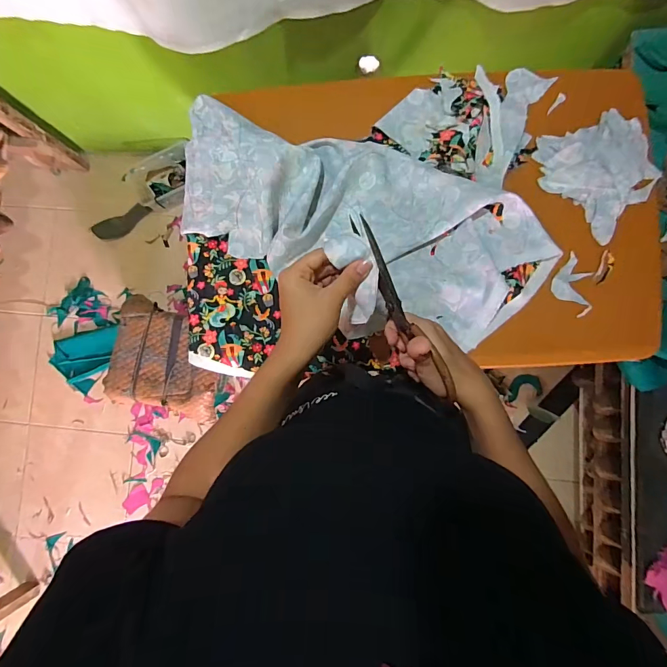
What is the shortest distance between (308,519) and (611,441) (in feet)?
2.39

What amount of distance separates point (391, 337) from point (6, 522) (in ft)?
5.93

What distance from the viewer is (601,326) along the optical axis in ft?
2.03

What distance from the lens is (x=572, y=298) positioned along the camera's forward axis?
1.933 ft

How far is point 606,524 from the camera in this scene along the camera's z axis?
0.86 m

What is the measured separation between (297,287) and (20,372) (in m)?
1.60

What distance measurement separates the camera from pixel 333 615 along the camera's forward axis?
435mm

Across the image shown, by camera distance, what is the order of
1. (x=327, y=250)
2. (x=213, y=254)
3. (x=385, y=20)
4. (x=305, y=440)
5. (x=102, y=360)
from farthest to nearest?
(x=102, y=360), (x=385, y=20), (x=213, y=254), (x=305, y=440), (x=327, y=250)

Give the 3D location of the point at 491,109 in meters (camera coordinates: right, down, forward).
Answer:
(0.251, -0.356, 0.604)

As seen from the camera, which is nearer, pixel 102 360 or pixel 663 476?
pixel 663 476

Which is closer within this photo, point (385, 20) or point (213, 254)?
point (213, 254)

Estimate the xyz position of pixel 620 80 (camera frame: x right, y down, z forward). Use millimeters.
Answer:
(462, -407, 611)

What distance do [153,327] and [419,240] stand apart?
85.1 cm

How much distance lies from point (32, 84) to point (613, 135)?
4.861ft

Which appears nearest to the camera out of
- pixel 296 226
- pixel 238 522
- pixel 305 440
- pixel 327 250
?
pixel 327 250

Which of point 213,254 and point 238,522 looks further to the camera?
point 213,254

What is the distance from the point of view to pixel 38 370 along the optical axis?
1426mm

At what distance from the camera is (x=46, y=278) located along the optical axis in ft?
4.78

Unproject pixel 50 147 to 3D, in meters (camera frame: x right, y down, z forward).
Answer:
(-0.956, -0.628, 1.284)

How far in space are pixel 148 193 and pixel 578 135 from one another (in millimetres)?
1337

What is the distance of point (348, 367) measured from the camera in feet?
1.60

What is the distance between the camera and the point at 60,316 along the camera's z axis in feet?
4.68

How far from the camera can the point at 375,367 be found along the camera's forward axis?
23.72 inches
